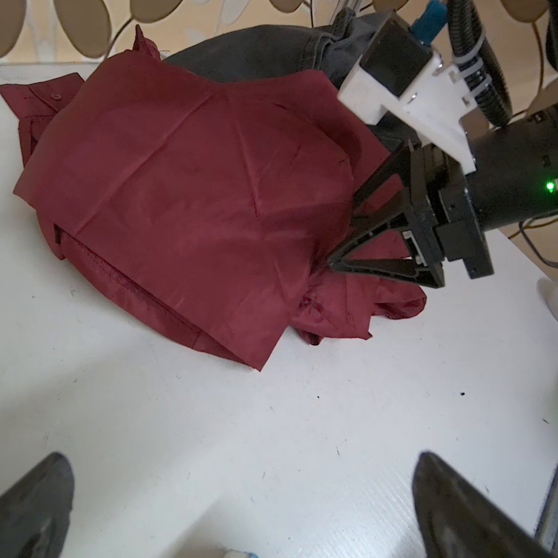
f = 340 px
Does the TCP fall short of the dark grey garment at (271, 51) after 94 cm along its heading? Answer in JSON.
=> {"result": false}
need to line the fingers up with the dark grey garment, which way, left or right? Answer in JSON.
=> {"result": "right"}
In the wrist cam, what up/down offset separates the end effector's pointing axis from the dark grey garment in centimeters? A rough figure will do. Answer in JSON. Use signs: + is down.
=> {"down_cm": -13}
